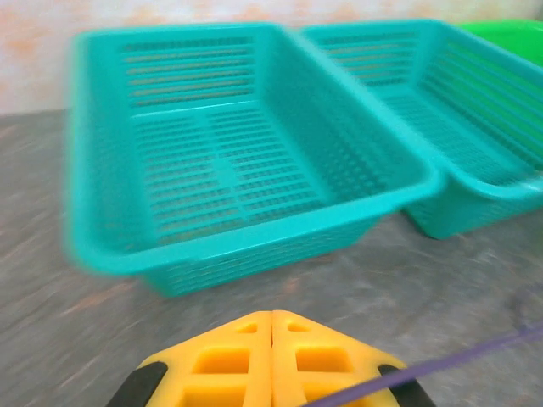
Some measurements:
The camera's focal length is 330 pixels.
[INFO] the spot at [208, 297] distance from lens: 11.0 in
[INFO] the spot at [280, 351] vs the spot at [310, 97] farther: the spot at [310, 97]
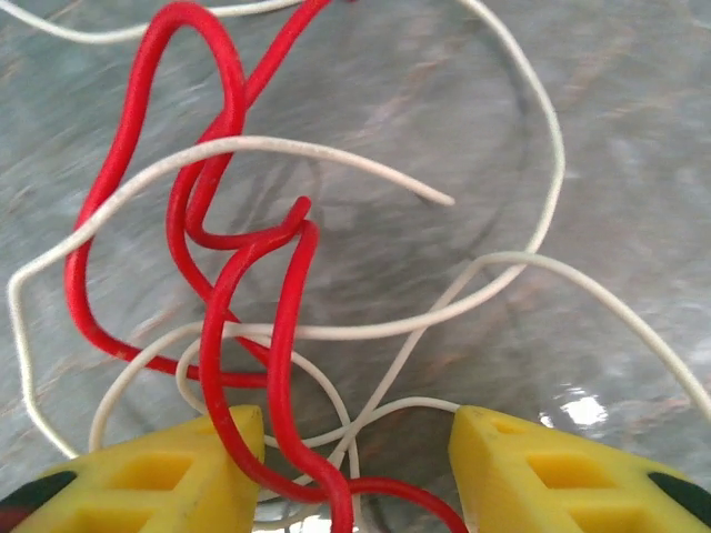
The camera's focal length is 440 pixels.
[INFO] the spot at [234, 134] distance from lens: 2.7 in
